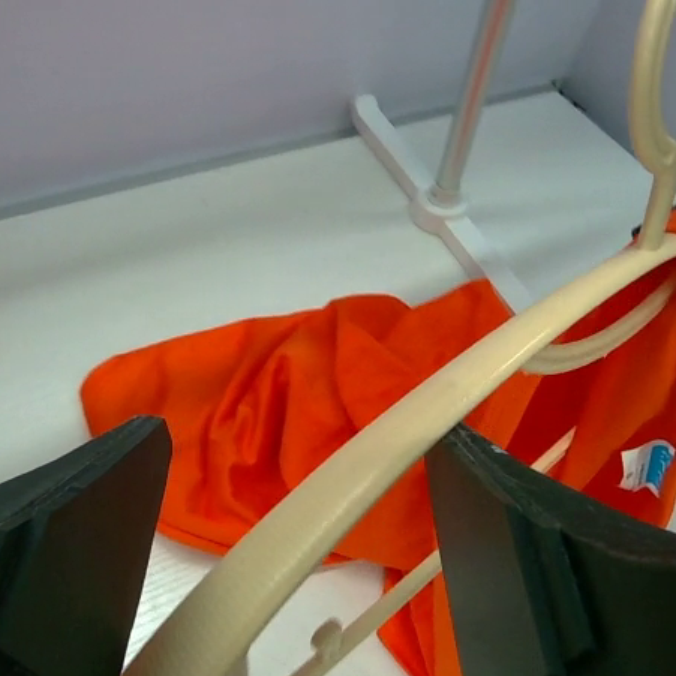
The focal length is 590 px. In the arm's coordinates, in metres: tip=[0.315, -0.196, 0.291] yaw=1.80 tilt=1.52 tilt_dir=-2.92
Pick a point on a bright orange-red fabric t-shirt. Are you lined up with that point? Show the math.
Bright orange-red fabric t-shirt: at (257, 397)
Going straight down, the gripper lands at: (252, 649)
Gap right in the image: about -0.010 m
Gap up in the image: about 0.158 m
Image right, in the arm's axes = (cos(yaw), sin(yaw)) = (cos(1.80), sin(1.80)) = (-0.227, 0.974)
Image up, in the arm's axes = (-sin(yaw), cos(yaw)) = (-0.974, -0.227)
Move = gap right * image right + gap up * image up = -0.010 * (-0.227, 0.974) + 0.158 * (-0.974, -0.227) = (-0.152, -0.046) m
New position = tip + move = (0.315, -0.196) + (-0.152, -0.046) = (0.163, -0.242) m
Length of the move = sqrt((-0.152)^2 + (-0.046)^2) = 0.159 m
Lined up (within 0.02 m)? 0.159 >= 0.02, so no
